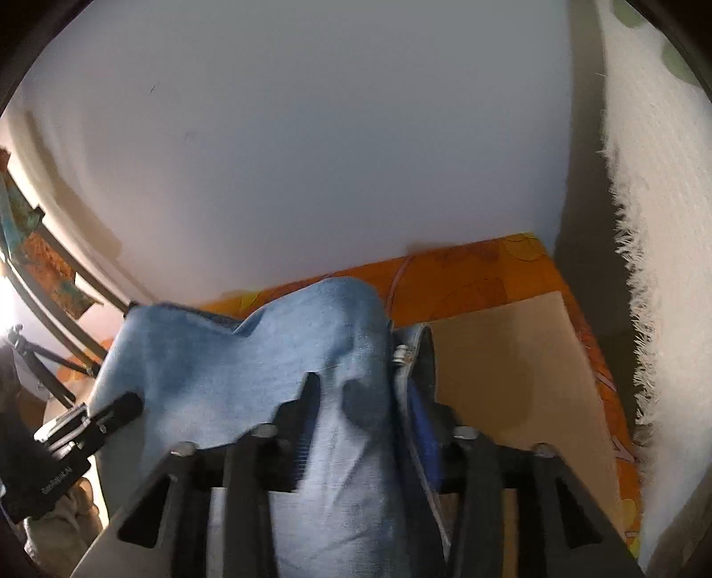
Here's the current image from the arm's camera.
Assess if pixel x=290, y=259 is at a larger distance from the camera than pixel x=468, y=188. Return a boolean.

true

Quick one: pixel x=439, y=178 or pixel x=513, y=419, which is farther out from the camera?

pixel x=439, y=178

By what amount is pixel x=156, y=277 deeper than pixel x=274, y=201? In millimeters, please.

53 mm

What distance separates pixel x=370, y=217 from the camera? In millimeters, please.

238 mm

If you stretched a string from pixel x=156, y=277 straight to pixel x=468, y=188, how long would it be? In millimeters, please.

354 mm

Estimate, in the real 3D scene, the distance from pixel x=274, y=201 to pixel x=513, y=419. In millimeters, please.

248 mm

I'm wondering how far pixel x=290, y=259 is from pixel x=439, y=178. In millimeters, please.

163 mm

